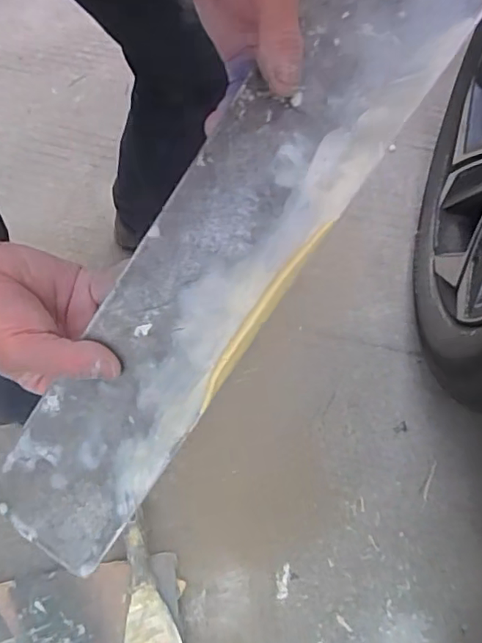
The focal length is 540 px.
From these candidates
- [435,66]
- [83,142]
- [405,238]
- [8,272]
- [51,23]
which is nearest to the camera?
[435,66]

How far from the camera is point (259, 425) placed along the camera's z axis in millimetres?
806

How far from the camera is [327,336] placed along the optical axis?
34.09 inches

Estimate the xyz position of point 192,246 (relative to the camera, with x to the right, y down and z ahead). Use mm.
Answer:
(-29, -44, 315)

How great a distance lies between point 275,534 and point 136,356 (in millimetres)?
503

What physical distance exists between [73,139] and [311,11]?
88.3cm

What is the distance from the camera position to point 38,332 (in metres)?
0.316

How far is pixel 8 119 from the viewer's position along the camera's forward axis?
41.32 inches

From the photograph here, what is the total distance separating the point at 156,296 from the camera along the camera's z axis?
0.322 meters

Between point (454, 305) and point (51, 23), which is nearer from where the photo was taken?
point (454, 305)

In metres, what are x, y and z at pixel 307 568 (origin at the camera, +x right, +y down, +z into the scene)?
(0.087, 0.323, 0.720)

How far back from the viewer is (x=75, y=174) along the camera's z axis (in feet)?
3.371

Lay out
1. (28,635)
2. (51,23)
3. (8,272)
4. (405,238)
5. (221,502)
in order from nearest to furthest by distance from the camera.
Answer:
(8,272) < (28,635) < (221,502) < (405,238) < (51,23)

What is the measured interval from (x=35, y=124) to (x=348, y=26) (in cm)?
93.7

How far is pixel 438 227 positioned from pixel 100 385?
67.6cm

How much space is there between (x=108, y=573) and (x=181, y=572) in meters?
0.092

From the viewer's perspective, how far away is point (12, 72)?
112.6cm

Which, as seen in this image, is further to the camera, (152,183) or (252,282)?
(152,183)

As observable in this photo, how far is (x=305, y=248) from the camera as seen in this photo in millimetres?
304

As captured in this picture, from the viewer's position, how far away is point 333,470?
78.5 cm

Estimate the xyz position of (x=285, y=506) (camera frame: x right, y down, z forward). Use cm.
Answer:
(6.2, 25.6, 76.0)

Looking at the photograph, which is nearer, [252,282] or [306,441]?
[252,282]

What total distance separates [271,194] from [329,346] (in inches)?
22.81
